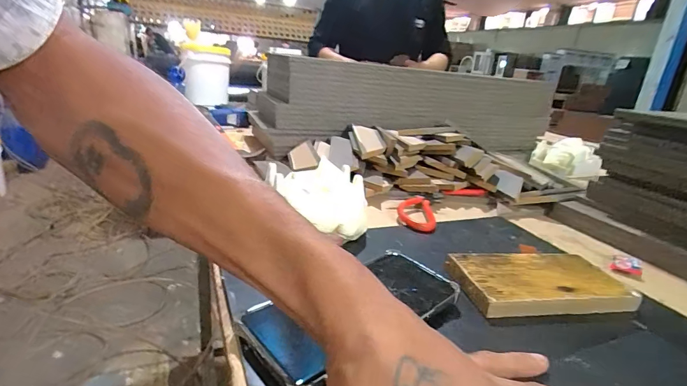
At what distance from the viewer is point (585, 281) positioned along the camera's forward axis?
0.34m

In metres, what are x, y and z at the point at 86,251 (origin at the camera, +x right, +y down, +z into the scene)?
(-1.278, 0.290, 1.832)

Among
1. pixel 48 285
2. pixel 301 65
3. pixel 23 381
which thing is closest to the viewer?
pixel 301 65

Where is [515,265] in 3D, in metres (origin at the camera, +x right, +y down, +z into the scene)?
(0.166, 0.070, 0.354)

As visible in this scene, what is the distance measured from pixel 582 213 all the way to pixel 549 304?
0.27 metres

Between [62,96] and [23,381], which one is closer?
[62,96]

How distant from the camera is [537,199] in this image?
1.811 feet

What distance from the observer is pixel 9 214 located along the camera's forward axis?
6.999 feet

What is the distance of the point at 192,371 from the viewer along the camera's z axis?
4.036ft

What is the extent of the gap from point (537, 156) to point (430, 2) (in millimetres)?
594

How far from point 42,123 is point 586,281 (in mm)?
438

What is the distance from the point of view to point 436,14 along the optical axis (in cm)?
114.4

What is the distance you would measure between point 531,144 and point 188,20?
7.843 feet

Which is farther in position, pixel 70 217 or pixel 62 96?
pixel 70 217

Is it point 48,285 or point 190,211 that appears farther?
point 48,285

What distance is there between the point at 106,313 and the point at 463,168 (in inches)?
60.81

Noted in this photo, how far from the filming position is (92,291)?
1.56m

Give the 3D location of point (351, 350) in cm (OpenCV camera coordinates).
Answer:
(0.3, 6.3, 14.7)

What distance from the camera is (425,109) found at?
77.9 cm

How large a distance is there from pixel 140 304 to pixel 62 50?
1.60 meters

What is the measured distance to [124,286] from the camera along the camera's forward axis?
1.61 m

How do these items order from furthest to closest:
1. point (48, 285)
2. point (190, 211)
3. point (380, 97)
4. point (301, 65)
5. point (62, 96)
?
point (48, 285) → point (380, 97) → point (301, 65) → point (62, 96) → point (190, 211)

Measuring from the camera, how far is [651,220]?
45.1 centimetres
